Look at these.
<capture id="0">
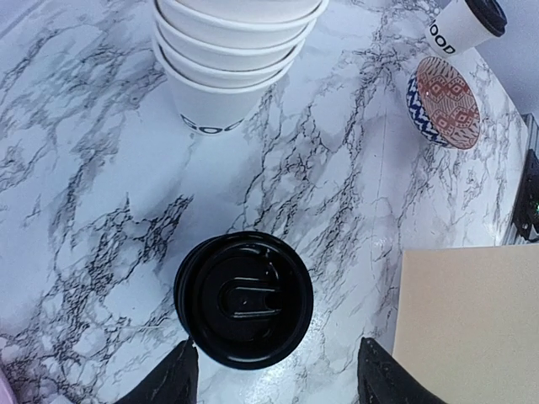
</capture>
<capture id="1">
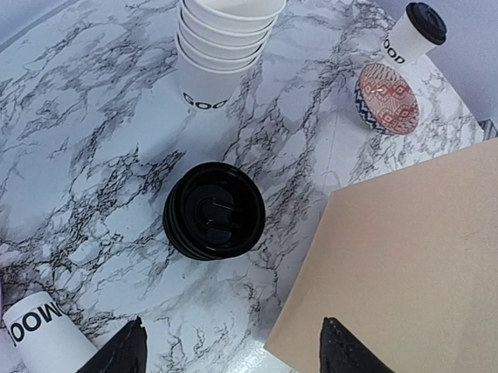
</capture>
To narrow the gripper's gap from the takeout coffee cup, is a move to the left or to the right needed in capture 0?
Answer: right
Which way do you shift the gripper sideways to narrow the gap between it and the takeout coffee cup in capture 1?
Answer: left
